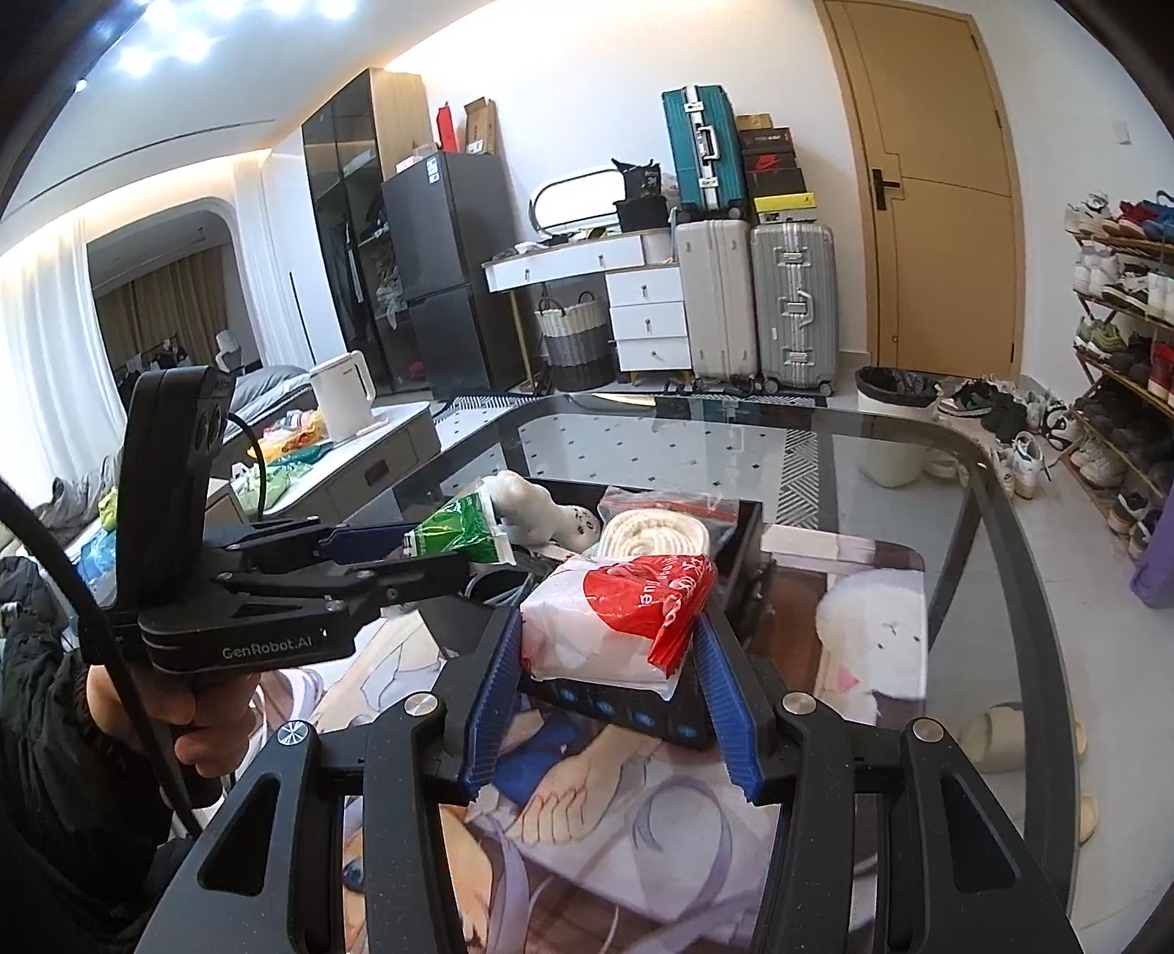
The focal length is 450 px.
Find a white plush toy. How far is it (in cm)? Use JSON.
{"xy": [536, 507], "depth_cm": 24.2}
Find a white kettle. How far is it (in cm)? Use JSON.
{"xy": [342, 397], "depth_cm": 104.9}
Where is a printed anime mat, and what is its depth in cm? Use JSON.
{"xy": [866, 632], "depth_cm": 24.0}
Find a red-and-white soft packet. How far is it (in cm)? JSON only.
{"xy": [617, 610], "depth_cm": 11.5}
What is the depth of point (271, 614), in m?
0.113
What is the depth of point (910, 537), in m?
0.309
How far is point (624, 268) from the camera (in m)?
1.784
